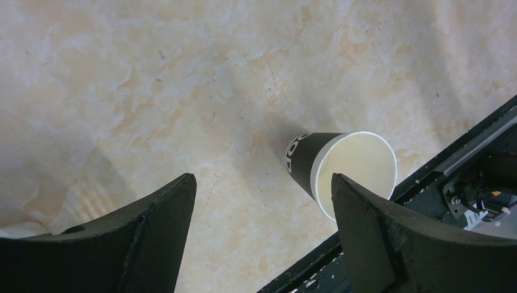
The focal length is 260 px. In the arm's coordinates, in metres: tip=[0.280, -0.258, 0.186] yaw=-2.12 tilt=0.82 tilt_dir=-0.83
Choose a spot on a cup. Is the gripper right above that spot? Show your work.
Cup: pixel (354, 154)
Going straight down, the gripper lands at: (221, 150)
Error right in the picture: about 0.135 m
Error up in the picture: about -0.001 m
Picture right, in the arm's axes = (cos(yaw), sin(yaw)) = (cos(-2.12), sin(-2.12)) = (-0.522, -0.853)
Picture up, in the arm's axes = (-sin(yaw), cos(yaw)) = (0.853, -0.522)
Move = error right * picture right + error up * picture up = 0.135 * (-0.522, -0.853) + (-0.001) * (0.853, -0.522) = (-0.071, -0.115) m
Goal = tip + move = (0.280, -0.258) + (-0.071, -0.115) = (0.209, -0.373) m
Length of the move = sqrt((-0.071)^2 + (-0.115)^2) = 0.135 m
Lined up (within 0.02 m)? 0.135 >= 0.02, so no
